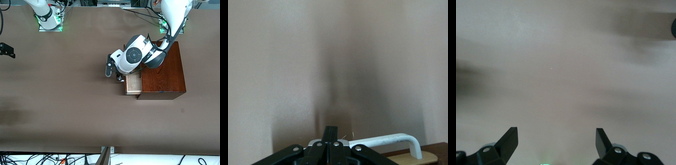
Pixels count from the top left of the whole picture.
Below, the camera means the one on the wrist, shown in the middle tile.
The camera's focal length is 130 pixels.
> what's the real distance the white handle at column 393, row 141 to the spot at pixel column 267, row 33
roughly 0.318 m
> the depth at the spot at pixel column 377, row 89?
roughly 0.320 m
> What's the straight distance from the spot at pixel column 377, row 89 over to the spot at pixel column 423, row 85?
roughly 0.126 m
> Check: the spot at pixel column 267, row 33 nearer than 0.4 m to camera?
yes
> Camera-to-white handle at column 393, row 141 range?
roughly 0.186 m
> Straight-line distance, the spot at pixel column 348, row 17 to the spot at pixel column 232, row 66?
roughly 0.277 m
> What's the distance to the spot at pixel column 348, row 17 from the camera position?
roughly 0.323 m
